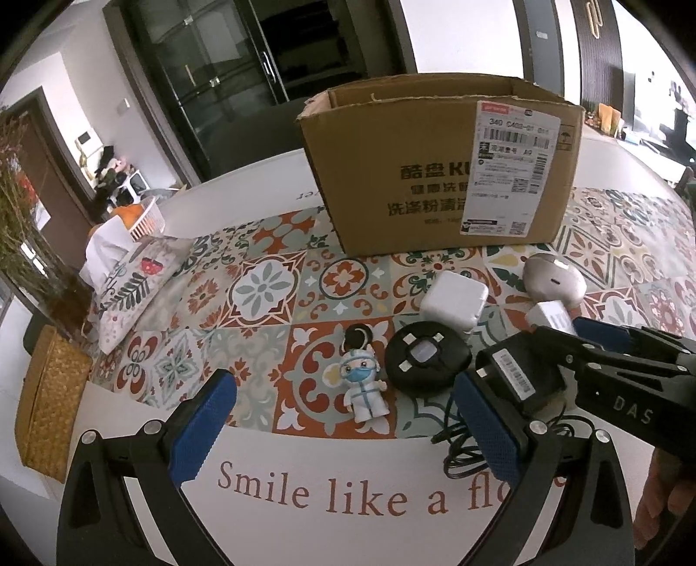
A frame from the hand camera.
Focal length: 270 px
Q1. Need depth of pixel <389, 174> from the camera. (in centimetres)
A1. 19.0 cm.

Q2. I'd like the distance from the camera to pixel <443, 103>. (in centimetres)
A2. 13.6 cm.

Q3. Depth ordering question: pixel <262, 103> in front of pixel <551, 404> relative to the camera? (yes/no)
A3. No.

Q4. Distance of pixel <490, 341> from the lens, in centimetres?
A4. 18.3 cm.

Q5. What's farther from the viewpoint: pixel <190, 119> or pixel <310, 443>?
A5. Pixel <190, 119>.

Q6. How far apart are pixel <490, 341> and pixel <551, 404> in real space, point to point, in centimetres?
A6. 7.2 cm.

